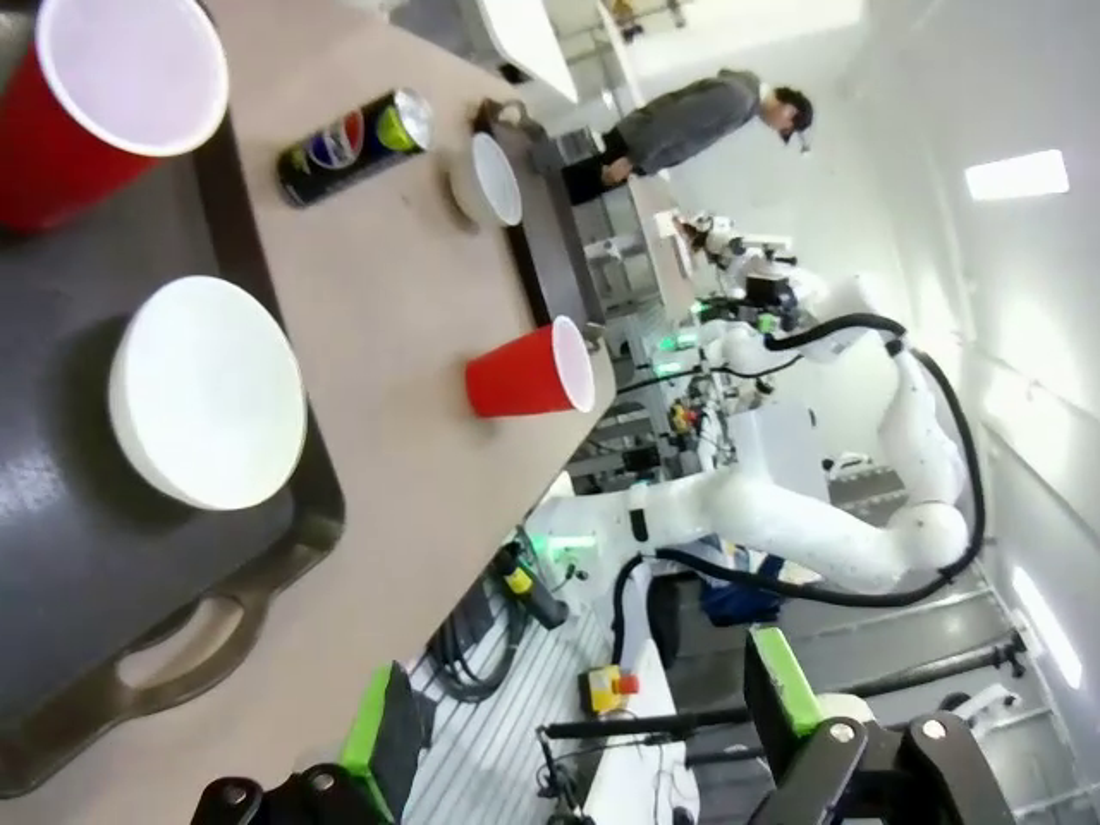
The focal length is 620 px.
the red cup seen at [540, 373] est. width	7.7 cm.
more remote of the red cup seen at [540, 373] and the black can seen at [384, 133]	The red cup.
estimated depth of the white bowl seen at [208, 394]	30.0 cm.
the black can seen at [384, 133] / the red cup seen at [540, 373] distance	28.3 cm.
